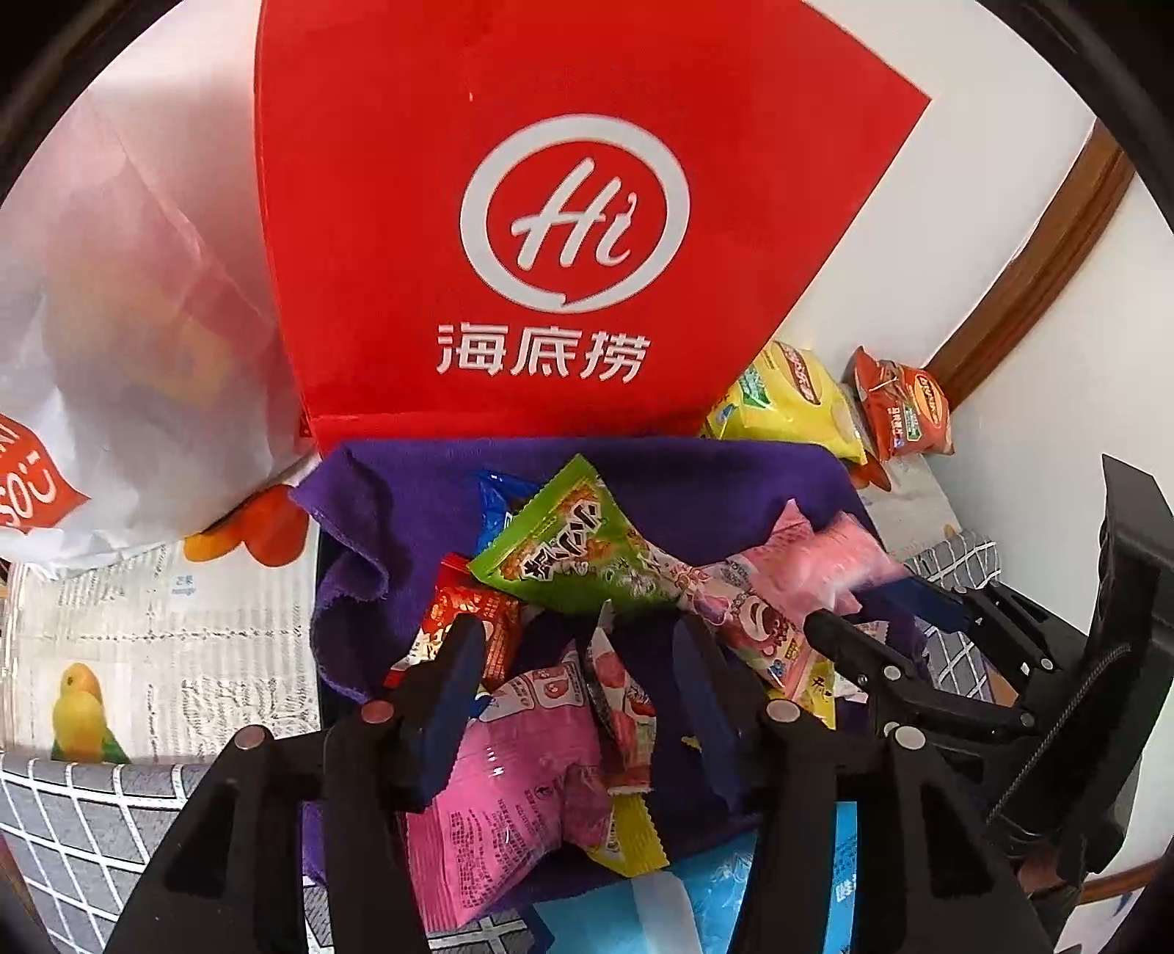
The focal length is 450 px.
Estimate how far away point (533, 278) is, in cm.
15.5
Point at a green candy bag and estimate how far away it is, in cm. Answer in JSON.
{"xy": [569, 555], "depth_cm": 18.9}
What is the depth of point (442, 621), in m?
0.180
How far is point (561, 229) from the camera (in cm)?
13.8
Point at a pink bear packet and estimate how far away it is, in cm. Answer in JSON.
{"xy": [523, 789], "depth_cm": 11.6}
